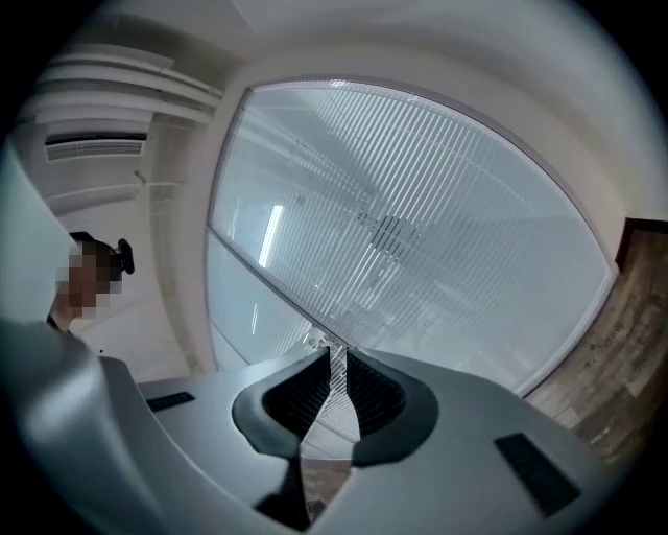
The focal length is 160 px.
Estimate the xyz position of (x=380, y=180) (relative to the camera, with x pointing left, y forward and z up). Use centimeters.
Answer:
(-14.7, 45.7, 27.7)

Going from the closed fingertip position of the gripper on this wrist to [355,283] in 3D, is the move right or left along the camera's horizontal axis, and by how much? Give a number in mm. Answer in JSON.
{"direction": "right", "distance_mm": 86}

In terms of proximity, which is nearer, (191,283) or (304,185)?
(304,185)

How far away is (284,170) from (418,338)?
34.06 inches

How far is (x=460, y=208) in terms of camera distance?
390 mm

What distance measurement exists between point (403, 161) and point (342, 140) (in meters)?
0.22

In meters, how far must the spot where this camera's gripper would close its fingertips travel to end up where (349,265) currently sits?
0.48

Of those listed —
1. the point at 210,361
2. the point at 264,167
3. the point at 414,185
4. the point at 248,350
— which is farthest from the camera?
the point at 210,361

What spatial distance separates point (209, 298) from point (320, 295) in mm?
1047

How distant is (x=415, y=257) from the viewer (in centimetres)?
48.3

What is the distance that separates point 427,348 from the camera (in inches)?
22.00

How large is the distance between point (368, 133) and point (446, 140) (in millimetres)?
247

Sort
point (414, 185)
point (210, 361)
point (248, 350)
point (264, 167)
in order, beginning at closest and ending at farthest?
point (414, 185) → point (264, 167) → point (248, 350) → point (210, 361)

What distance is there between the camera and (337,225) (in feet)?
1.81

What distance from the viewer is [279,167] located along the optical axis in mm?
571

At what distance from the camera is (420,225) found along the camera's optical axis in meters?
0.45

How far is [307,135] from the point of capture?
0.49 meters

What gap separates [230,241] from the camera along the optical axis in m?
0.79

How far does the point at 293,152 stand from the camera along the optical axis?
0.53 metres

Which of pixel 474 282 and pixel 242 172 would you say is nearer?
pixel 474 282

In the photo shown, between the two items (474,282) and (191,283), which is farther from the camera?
(191,283)

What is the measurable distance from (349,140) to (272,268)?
61.5 cm

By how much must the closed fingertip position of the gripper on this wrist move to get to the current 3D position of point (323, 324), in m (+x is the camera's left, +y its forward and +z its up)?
(0.046, 0.595, -0.214)

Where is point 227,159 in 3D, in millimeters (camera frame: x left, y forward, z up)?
(583, 659, 582)

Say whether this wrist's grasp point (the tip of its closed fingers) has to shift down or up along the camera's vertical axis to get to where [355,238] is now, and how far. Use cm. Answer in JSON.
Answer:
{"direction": "up", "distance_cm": 15.0}

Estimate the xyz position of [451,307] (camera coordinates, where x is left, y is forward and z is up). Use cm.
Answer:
(-41.8, 48.0, -14.7)

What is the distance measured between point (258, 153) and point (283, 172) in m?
0.20
